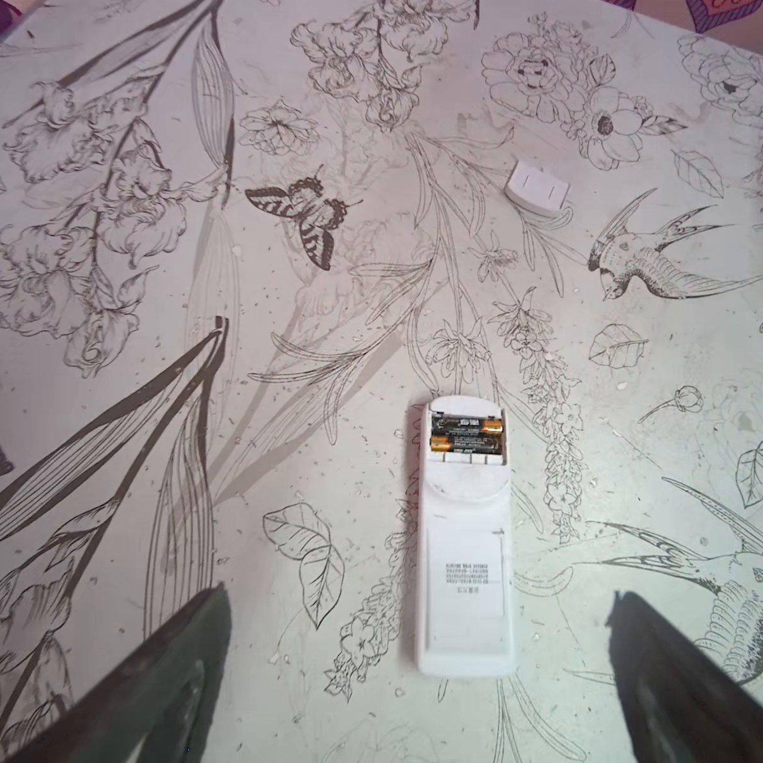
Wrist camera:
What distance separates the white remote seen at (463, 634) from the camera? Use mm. 231mm.
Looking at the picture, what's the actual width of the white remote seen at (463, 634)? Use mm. 54mm.
